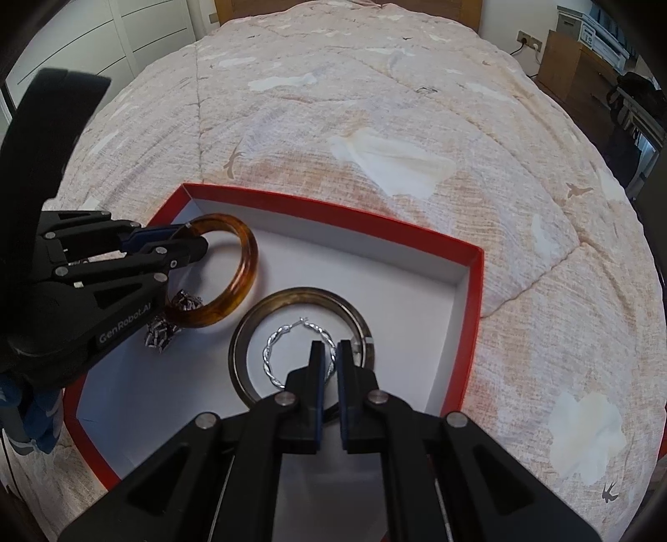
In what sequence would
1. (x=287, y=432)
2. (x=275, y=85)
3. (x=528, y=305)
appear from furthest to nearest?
(x=275, y=85) → (x=528, y=305) → (x=287, y=432)

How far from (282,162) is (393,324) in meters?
0.143

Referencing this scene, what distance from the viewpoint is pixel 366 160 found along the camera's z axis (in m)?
0.179

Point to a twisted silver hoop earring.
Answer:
(274,338)

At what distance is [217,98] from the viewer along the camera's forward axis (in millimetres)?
288

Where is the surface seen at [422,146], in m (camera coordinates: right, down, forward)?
(0.080, -0.117, 0.192)

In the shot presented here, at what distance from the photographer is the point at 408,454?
0.053 meters

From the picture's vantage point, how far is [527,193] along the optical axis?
166mm

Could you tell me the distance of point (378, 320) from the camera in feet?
0.441

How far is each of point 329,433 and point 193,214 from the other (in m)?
0.172

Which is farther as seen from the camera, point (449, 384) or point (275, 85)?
point (275, 85)

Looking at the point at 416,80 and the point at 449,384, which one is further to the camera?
the point at 416,80

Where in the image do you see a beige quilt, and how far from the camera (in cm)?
(417,104), 24.6 cm

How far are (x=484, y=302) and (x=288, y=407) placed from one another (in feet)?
0.394

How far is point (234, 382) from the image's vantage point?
118 millimetres

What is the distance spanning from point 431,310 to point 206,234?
0.156m

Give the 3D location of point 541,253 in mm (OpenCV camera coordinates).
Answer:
(154, -20, 139)

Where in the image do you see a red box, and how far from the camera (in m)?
(473,292), 0.107 m

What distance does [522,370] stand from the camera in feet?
0.349

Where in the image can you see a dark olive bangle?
(300, 294)

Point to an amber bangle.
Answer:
[246,267]

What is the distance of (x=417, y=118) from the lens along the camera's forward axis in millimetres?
224
